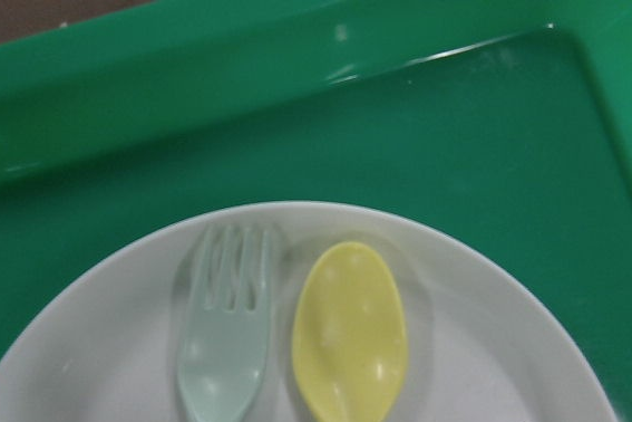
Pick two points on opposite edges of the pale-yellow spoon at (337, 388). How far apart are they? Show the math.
Actual size ~ 2.9 cm
Endpoints: (298, 388), (401, 388)
Apparent size = 401 - 298 = 103 px
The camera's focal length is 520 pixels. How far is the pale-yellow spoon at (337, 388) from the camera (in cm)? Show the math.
Depth = focal length * actual size / apparent size = 520 * 2.9 / 103 = 14.6 cm
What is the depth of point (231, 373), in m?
0.15
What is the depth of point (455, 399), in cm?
15.2
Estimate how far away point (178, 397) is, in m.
0.15
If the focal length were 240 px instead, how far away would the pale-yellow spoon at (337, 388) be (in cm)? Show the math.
Depth = focal length * actual size / apparent size = 240 * 2.9 / 103 = 6.8 cm
